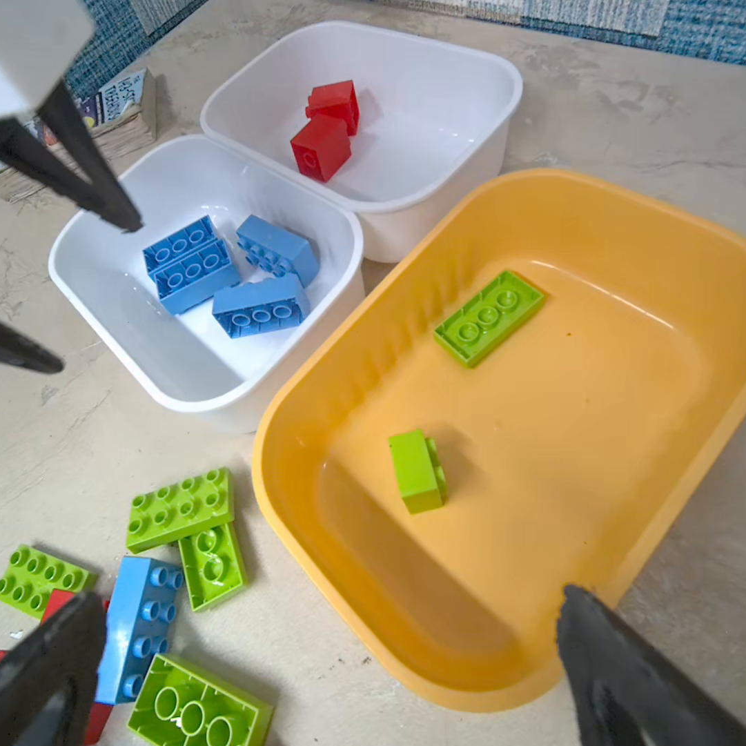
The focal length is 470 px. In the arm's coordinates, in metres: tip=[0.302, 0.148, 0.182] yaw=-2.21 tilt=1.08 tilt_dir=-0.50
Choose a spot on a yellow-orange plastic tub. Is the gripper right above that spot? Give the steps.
Yellow-orange plastic tub: pixel (609, 393)
Where the gripper would land: (392, 656)
Gap right in the picture ≈ 0.125 m
Gap up in the picture ≈ 0.118 m
Picture right, in the arm's axes = (cos(yaw), sin(yaw)) = (cos(-2.21), sin(-2.21)) = (-0.597, -0.803)
Picture up, in the arm's axes = (-sin(yaw), cos(yaw)) = (0.803, -0.597)
Move = gap right × picture right + gap up × picture up = 0.125 × (-0.597, -0.803) + 0.118 × (0.803, -0.597) = (0.020, -0.171) m
New position = tip + move = (0.302, 0.148) + (0.020, -0.171) = (0.322, -0.023) m
Length of the move = √(0.020² + (-0.171)²) = 0.172 m
Lined up (within 0.02 m)? 0.172 ≥ 0.02, so no
